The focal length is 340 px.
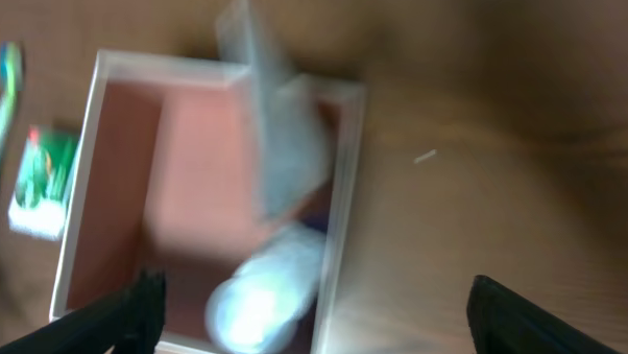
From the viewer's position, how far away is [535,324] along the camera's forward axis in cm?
6.8

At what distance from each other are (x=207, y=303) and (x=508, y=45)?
15.04 inches

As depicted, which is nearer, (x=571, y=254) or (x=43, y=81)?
(x=571, y=254)

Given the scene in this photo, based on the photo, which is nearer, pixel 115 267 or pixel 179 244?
pixel 115 267

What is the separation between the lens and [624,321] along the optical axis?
0.958 ft

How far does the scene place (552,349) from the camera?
2.48 inches

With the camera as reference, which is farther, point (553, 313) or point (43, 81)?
point (43, 81)

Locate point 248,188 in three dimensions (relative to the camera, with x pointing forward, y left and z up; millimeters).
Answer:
(331, 64, -11)

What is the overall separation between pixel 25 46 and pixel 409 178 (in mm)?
435

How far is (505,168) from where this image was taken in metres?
0.312

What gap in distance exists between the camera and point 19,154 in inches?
14.13

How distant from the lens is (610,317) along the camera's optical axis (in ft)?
0.962

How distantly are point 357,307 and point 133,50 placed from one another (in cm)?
34.8

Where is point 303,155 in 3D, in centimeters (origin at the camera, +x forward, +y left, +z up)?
(30.7, 1.0, 2.0)

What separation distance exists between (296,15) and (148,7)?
0.528 ft

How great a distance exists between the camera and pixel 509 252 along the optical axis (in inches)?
12.03

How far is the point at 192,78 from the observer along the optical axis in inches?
12.96

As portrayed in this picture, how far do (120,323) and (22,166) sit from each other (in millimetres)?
391

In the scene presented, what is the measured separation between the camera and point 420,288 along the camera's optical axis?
0.310 meters

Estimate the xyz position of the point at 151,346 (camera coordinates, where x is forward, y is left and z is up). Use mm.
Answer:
(89, 43, -45)

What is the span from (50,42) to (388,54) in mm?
364
